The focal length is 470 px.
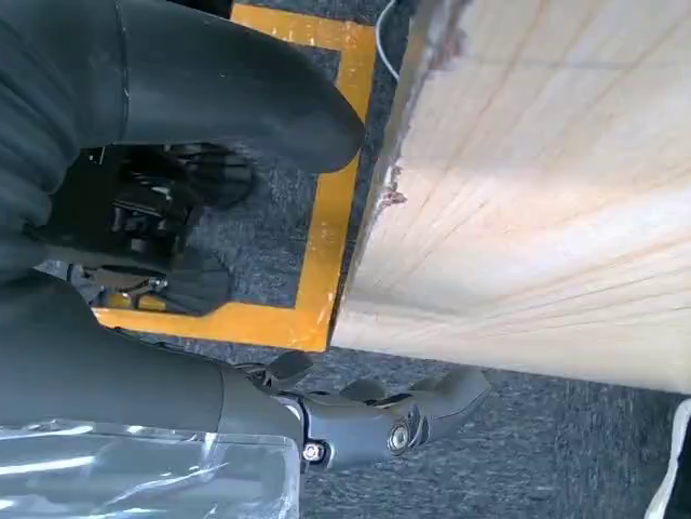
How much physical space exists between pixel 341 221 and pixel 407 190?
664 millimetres

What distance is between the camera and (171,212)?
1.047 ft

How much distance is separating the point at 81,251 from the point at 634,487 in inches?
30.39

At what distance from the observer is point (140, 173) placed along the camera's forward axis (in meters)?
0.306

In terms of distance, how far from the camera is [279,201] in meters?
0.726

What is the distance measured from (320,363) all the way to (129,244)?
1.360 feet

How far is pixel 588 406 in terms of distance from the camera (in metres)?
0.682

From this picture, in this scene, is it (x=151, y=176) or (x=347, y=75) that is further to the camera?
(x=347, y=75)

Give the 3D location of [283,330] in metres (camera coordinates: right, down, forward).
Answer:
(-0.090, 0.103, 0.685)

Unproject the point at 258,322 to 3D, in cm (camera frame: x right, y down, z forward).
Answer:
(-12.6, 9.2, 68.5)

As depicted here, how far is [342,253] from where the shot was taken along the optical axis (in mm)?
715

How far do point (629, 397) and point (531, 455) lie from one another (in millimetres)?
182

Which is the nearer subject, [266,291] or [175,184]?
[175,184]

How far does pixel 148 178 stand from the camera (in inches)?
12.17

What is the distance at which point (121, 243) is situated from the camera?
301 mm

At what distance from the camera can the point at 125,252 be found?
30.2 centimetres

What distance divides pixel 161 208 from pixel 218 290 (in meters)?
0.382

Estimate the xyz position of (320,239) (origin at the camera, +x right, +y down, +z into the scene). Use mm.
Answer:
(-38, -31, 718)

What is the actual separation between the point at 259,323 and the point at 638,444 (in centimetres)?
59.3

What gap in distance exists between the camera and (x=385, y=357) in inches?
26.82

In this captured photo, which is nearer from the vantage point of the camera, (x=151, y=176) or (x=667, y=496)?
(x=151, y=176)
